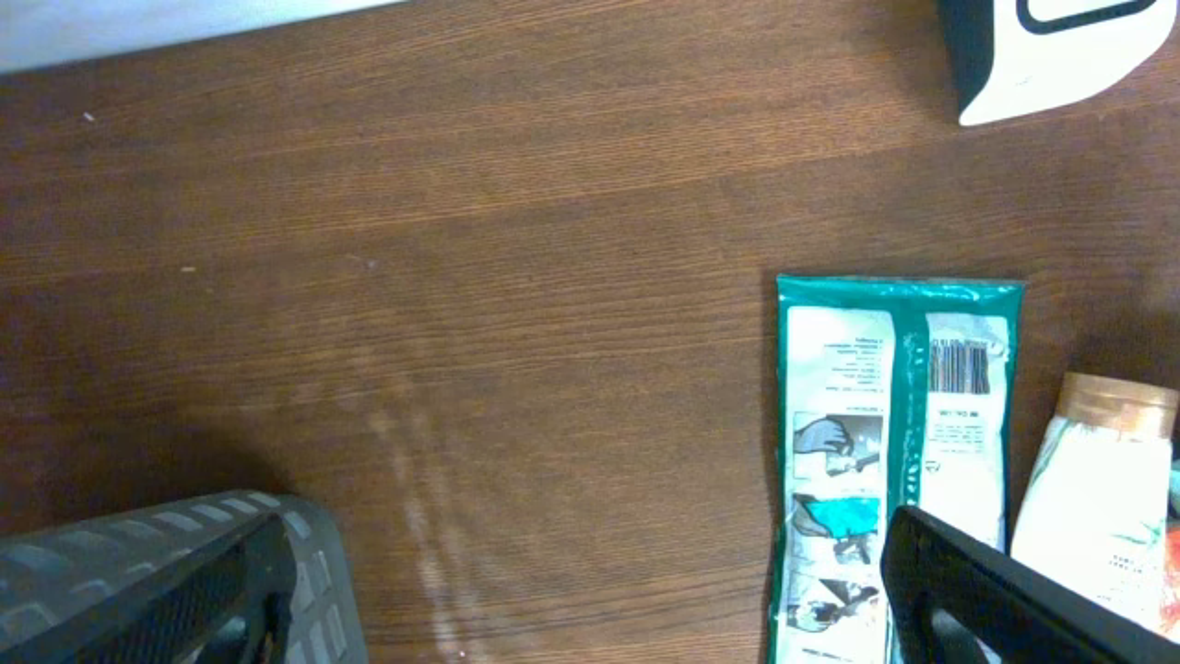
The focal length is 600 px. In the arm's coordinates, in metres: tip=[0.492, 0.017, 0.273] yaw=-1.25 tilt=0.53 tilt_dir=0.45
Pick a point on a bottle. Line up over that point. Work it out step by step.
Bottle: at (1088, 537)
Going straight down, the gripper lands at: (624, 417)
Gap right in the image ~ 0.252 m
Gap up in the image ~ -0.057 m
Image right, in the arm's axes = (cos(yaw), sin(yaw)) = (cos(-1.25), sin(-1.25)) = (0.315, -0.949)
Image up, in the arm's axes = (-sin(yaw), cos(yaw)) = (0.949, 0.315)
Move = gap right * image right + gap up * image up = 0.252 * (0.315, -0.949) + (-0.057) * (0.949, 0.315) = (0.025, -0.257) m
New position = tip + move = (0.492, 0.017) + (0.025, -0.257) = (0.517, -0.240) m
Length of the move = sqrt(0.025**2 + (-0.257)**2) = 0.258 m
Lined up to begin with (within 0.02 m)? 0.258 >= 0.02, so no
